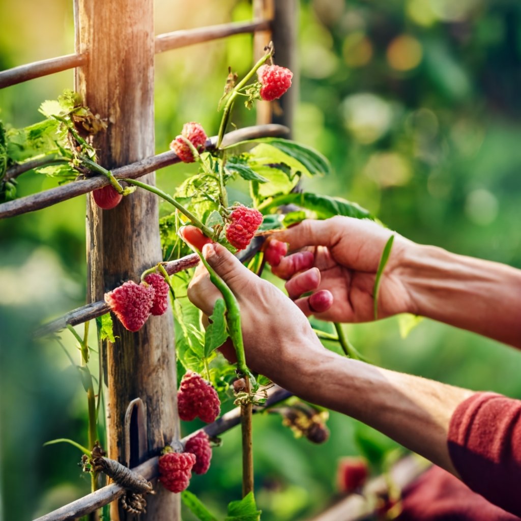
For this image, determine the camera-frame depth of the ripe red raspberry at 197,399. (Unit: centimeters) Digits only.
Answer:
57.0
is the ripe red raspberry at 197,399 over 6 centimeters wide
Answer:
Nope
